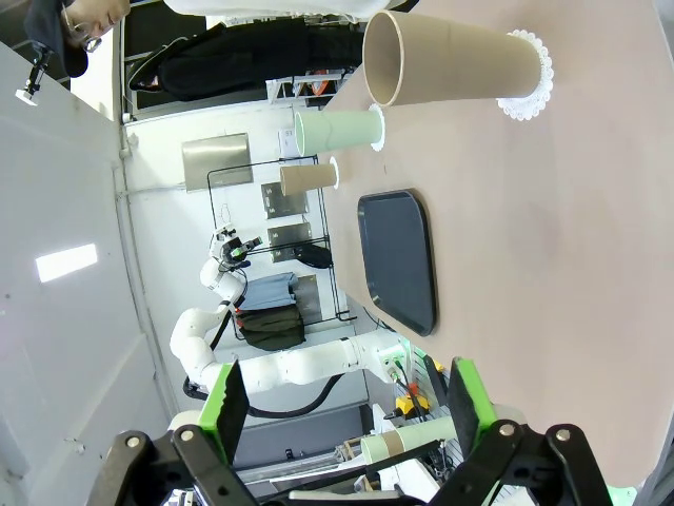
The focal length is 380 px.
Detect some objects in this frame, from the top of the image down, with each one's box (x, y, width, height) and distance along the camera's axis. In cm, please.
large tan cup: [363, 11, 178, 95]; 25.5 cm
white lace doily: [497, 30, 57, 91]; 33.7 cm
light green cup: [295, 111, 88, 45]; 66.7 cm
black clothes rack: [206, 156, 151, 169]; 484.9 cm
large tan cup: [280, 163, 57, 32]; 106.4 cm
black tray: [358, 191, 78, 145]; 75.2 cm
blue garment: [239, 272, 59, 39]; 444.3 cm
dark green garment: [237, 305, 68, 46]; 425.3 cm
light green cup: [360, 416, 97, 48]; 88.5 cm

